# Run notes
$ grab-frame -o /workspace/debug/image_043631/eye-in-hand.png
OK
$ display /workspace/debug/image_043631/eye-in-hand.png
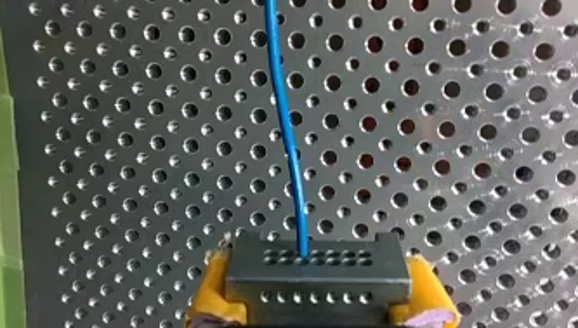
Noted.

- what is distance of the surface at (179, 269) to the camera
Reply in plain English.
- The depth is 32.4 centimetres.
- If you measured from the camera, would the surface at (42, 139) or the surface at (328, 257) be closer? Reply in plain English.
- It's the surface at (328, 257).
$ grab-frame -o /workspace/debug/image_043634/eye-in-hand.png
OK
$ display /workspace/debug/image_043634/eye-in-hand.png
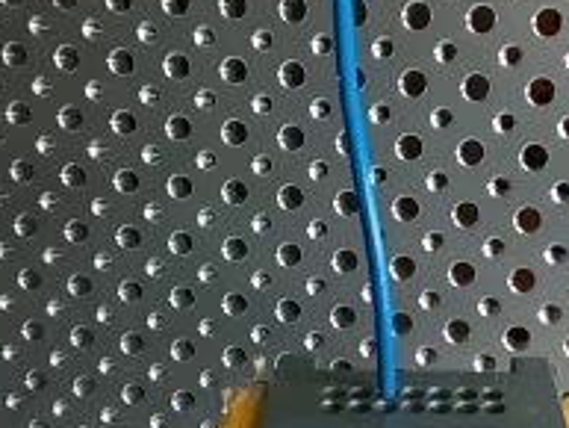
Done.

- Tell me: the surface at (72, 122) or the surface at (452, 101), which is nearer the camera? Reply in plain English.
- The closer one is the surface at (452, 101).
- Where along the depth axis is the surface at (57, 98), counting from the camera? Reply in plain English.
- The camera is 32.5 centimetres from the surface at (57, 98).
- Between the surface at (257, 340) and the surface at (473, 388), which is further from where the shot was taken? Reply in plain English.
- Looks like the surface at (257, 340).
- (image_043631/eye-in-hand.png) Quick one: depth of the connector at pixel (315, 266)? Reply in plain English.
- Roughly 11.0 centimetres from the viewpoint.
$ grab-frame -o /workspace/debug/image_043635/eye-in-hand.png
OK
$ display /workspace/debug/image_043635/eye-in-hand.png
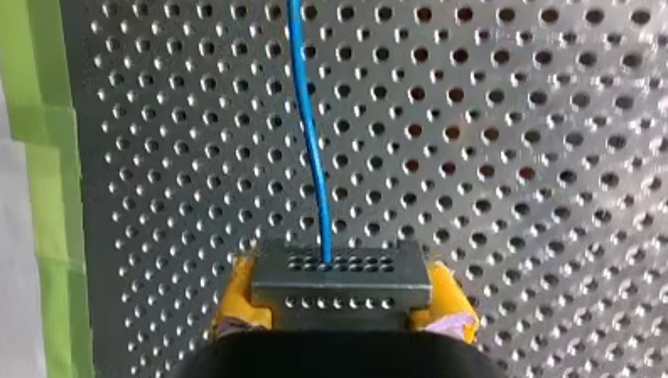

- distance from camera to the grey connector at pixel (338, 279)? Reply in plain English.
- Estimated at 11.4 centimetres.
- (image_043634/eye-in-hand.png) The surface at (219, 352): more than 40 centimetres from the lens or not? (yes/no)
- No.
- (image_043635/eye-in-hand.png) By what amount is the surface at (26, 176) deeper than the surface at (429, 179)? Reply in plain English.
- Around 6.3 centimetres deeper.
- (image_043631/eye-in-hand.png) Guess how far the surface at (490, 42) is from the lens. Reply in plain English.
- 25.3 centimetres from the camera.
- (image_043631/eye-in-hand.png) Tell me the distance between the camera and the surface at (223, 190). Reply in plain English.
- Close to 30.4 centimetres.
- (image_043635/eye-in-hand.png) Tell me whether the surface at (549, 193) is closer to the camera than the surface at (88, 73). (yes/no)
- Yes.
